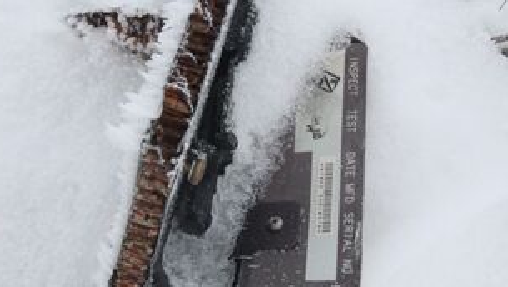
Input: what depth is the bar code label at (325, 196) at
Output: 74.9 centimetres
Input: How big is the depth gap between the surface at (457, 49) and the identification data plate at (308, 231)?
Output: 12.9 centimetres
Input: From this vantage point, how far off is the surface at (470, 105)?
Output: 85.3 centimetres
